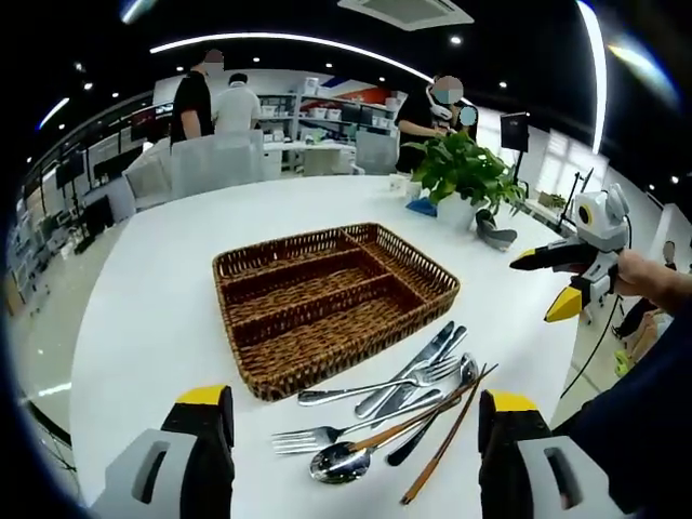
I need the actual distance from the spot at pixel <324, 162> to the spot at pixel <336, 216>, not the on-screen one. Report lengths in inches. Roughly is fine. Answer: 87
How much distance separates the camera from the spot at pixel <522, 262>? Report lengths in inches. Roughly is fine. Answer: 11
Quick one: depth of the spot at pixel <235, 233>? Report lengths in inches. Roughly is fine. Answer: 19
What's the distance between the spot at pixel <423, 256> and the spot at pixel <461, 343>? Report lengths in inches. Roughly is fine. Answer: 7
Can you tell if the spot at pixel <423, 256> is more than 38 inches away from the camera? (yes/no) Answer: No
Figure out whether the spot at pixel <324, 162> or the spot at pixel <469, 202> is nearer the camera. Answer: spot at pixel <469, 202>
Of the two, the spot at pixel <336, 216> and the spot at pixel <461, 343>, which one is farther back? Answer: spot at pixel <336, 216>
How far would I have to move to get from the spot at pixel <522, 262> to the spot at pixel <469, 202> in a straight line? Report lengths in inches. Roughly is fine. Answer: 17
